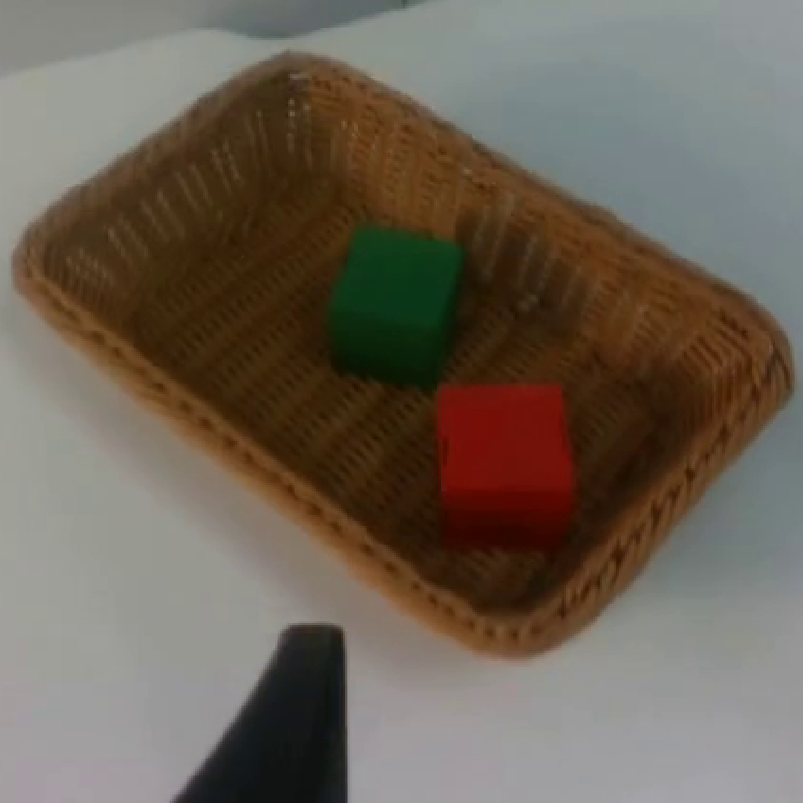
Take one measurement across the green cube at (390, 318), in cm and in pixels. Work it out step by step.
Actual span ≈ 6.7 cm
Endpoints: (379, 379), (408, 230)
Apparent span = √((408 − 379)² + (379 − 230)²) = 152 px
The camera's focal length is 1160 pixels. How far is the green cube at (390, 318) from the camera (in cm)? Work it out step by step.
Depth = focal length × actual span ÷ apparent span = 1160 × 6.7 ÷ 152 = 51.1 cm
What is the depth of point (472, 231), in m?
0.541
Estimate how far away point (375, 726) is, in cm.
44.5
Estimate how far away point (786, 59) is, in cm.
64.9
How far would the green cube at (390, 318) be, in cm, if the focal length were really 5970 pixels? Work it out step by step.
Depth = focal length × actual span ÷ apparent span = 5970 × 6.7 ÷ 152 = 263.2 cm
